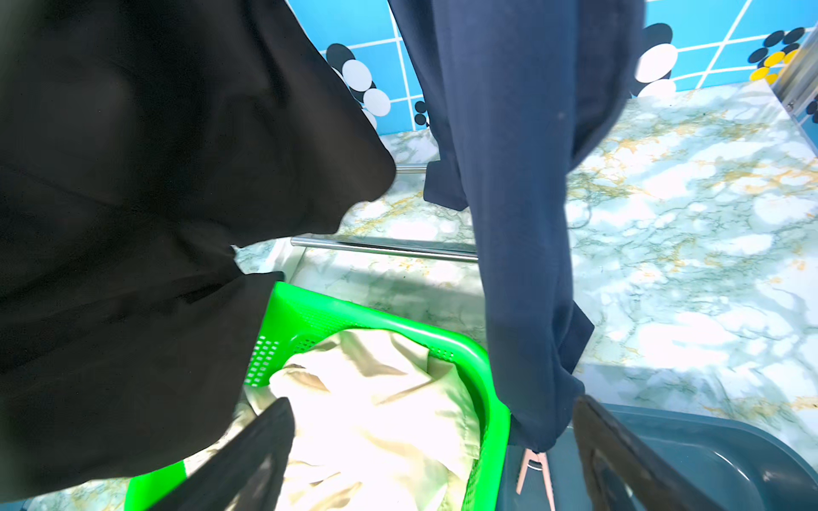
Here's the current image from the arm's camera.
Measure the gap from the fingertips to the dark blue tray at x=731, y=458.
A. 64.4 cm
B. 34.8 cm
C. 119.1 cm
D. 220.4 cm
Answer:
B. 34.8 cm
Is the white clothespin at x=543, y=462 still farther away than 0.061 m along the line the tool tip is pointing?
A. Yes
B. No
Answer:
A. Yes
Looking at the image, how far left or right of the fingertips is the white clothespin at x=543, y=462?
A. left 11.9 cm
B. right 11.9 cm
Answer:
B. right 11.9 cm
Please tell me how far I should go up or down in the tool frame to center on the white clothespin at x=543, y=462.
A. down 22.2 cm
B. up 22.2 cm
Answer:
A. down 22.2 cm
